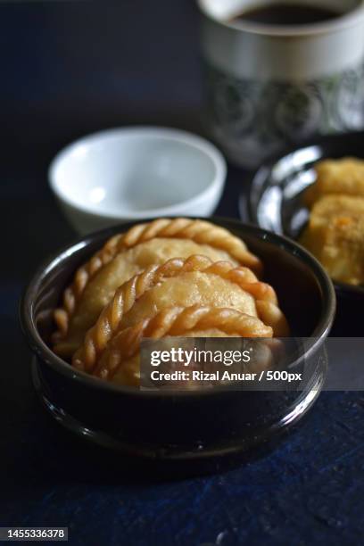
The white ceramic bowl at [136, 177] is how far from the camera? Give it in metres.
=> ~0.660 m.
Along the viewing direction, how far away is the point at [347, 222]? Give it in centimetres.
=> ~54.8 cm.
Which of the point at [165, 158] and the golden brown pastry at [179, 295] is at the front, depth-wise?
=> The golden brown pastry at [179, 295].
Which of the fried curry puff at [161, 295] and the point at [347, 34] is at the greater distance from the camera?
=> The point at [347, 34].
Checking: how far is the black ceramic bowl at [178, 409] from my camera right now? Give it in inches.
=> ~17.2 in.
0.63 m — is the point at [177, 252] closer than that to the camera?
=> Yes.
